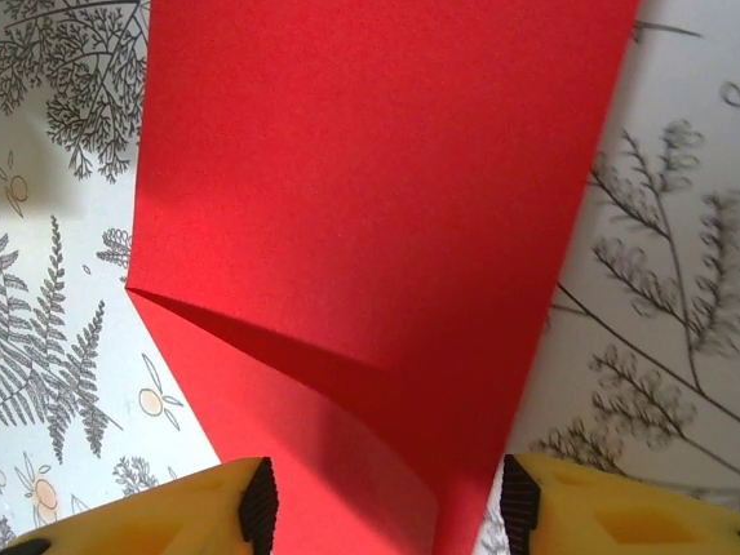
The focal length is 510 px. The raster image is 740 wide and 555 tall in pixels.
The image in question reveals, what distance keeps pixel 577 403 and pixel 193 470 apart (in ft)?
0.334

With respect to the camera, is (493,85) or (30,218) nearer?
(493,85)

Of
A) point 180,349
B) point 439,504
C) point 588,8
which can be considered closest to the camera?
point 588,8

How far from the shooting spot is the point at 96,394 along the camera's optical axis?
0.487 ft

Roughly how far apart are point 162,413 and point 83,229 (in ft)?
0.180

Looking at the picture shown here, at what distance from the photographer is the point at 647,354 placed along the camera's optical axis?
8.5 centimetres

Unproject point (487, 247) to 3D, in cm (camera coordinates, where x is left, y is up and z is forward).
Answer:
(-2.2, 0.6, 9.3)

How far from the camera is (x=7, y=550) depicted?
0.062m

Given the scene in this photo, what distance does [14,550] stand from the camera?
0.062 meters

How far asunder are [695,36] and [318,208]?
0.072 m

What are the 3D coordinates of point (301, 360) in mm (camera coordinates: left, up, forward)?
(15, -19, 113)

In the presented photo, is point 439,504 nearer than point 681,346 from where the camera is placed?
No

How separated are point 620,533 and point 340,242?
0.071m

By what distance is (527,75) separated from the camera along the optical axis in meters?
0.086

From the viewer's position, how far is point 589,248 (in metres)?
0.086

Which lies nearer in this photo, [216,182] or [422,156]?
[422,156]

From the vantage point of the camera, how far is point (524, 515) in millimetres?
82

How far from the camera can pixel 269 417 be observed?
12.0 cm

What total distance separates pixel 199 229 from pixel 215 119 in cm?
2.6

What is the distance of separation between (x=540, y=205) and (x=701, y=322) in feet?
0.106

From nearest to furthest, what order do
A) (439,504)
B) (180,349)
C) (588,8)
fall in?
(588,8), (439,504), (180,349)

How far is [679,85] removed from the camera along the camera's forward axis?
0.077 meters

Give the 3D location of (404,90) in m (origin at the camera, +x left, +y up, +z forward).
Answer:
(-0.007, 0.035, 0.095)
